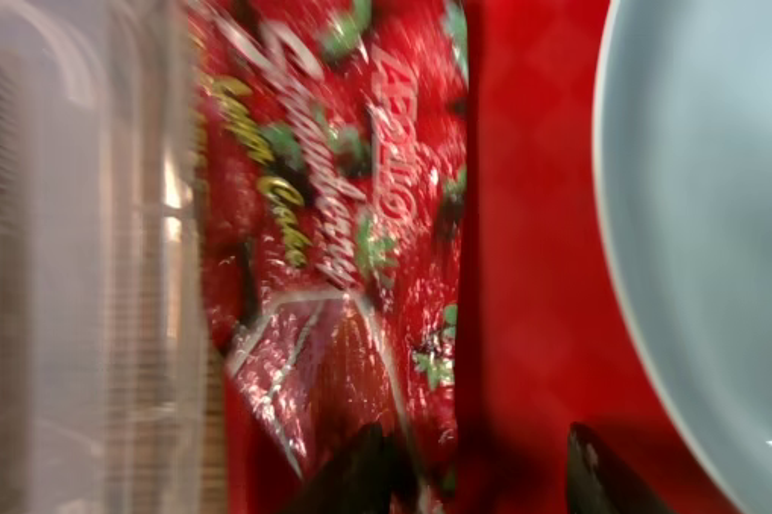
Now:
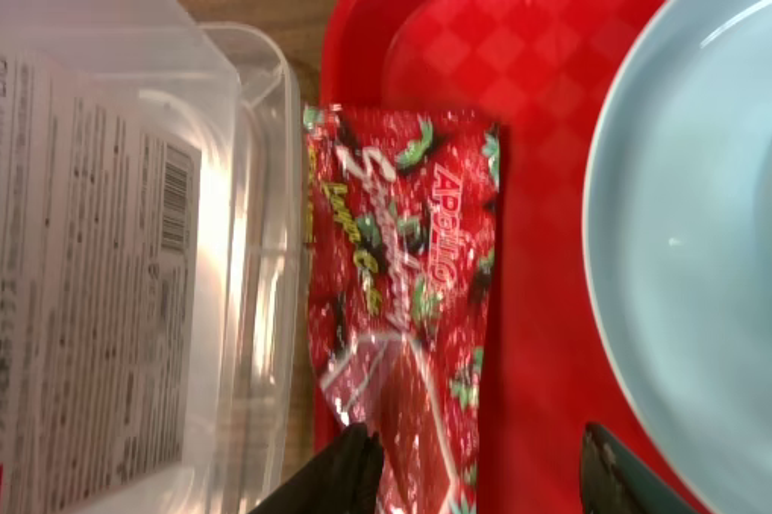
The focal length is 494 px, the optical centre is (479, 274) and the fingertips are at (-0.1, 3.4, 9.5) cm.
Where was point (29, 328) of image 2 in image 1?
out of view
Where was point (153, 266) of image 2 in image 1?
out of view
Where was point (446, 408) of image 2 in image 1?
[410, 389]
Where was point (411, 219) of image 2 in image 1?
[348, 130]
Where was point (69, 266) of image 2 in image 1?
out of view
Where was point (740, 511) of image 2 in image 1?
out of view
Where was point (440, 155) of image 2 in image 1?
[382, 35]
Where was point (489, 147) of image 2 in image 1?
[451, 21]
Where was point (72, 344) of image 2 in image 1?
out of view
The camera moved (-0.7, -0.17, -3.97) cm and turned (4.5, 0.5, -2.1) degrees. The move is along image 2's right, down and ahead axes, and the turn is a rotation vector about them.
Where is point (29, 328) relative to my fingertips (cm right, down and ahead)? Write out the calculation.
Match in image 1: out of view, so can't triangulate
Estimated depth: about 7.8 cm
Right of the camera = (x - centre x) * depth / focal length = (29 - 479) * 7.8 / 494 = -7.1 cm
Down from the camera = (y - centre y) * depth / focal length = (328 - 274) * 7.8 / 494 = 0.9 cm
Offset = (right, down, depth) - fingertips = (-7.1, 0.9, 7.8) - (-0.1, 3.4, 9.5) = (-7.0, -2.5, -1.7) cm
If I closed now, would that point be between the fingertips? no
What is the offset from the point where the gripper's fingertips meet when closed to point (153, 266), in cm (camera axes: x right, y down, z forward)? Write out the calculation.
Match in image 1: out of view, so can't triangulate
Estimated depth: about 10.7 cm
Right of the camera = (x - centre x) * depth / focal length = (153 - 479) * 10.7 / 494 = -7.1 cm
Down from the camera = (y - centre y) * depth / focal length = (266 - 274) * 10.7 / 494 = -0.2 cm
Offset = (right, down, depth) - fingertips = (-7.1, -0.2, 10.7) - (-0.1, 3.4, 9.5) = (-7.0, -3.6, 1.2) cm
If I closed now, would that point be between the fingertips? no
